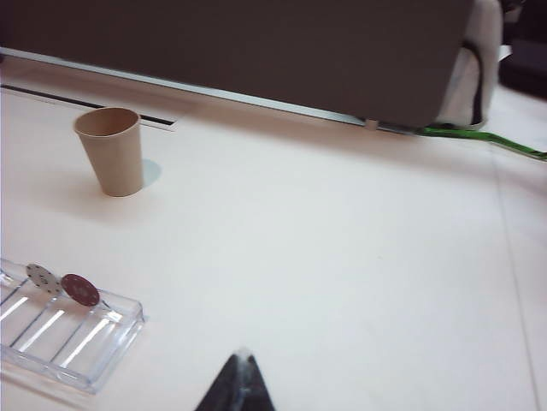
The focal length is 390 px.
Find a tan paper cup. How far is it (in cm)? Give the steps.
Position in the image: (111, 151)
Opposite edges: (105, 108), (110, 195)
Span in pixels = √((110 - 105)² + (195 - 108)²) = 87 px
Physical span ≈ 11.0 cm
Distance = focal length × physical span / span in pixels = 390 × 11.0 / 87 = 49.3 cm
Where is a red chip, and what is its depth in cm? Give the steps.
Position in the image: (82, 291)
Opposite edges: (64, 276), (97, 303)
Span in pixels = √((97 - 64)² + (303 - 276)²) = 43 px
Physical span ≈ 4.0 cm
Distance = focal length × physical span / span in pixels = 390 × 4.0 / 43 = 36.3 cm
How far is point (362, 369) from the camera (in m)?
0.34
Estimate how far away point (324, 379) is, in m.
0.33
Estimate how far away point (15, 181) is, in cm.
51.9
